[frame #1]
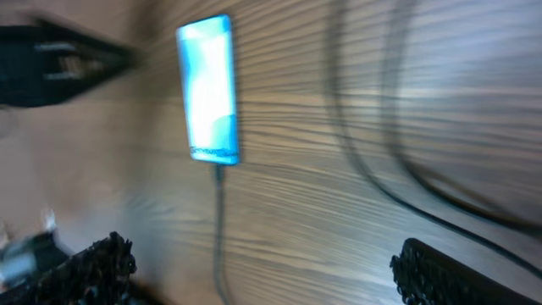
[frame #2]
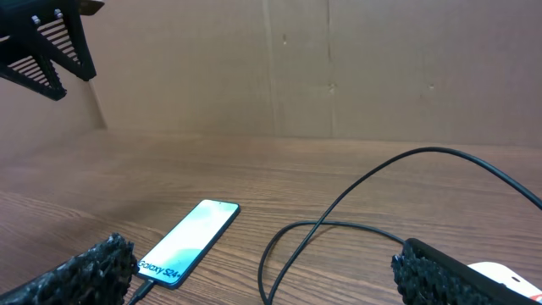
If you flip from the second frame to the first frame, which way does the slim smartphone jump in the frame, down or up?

up

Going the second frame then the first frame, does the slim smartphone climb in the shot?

yes

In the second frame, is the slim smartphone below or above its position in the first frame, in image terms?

below

